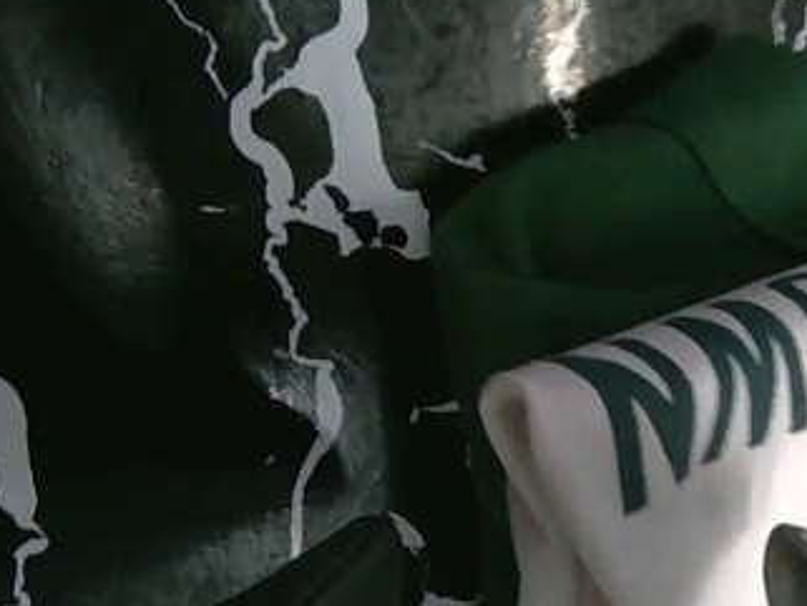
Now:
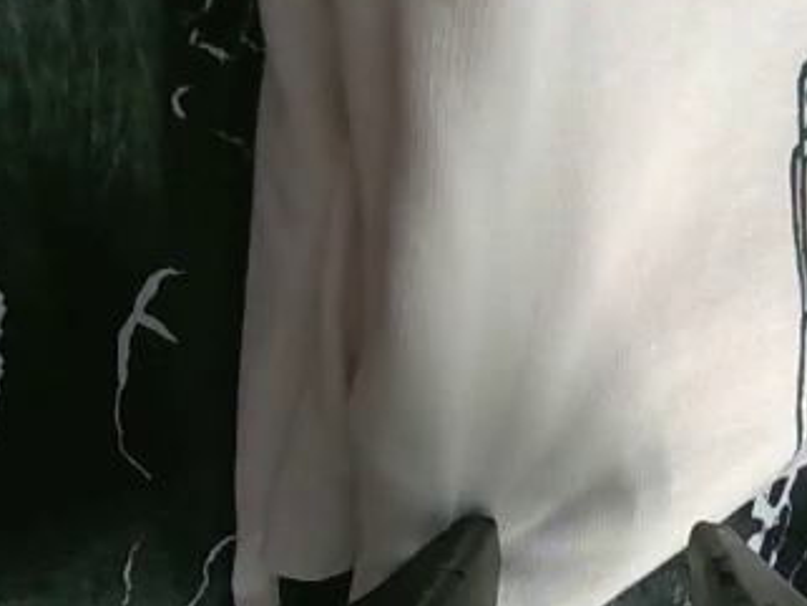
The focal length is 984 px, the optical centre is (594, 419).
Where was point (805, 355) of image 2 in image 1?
out of view
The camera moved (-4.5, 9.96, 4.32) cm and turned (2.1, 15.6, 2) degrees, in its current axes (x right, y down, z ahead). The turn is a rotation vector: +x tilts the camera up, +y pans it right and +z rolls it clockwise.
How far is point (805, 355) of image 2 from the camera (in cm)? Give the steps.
Match in image 1: out of view, so can't triangulate
Depth by eye ≈ 18.7 cm
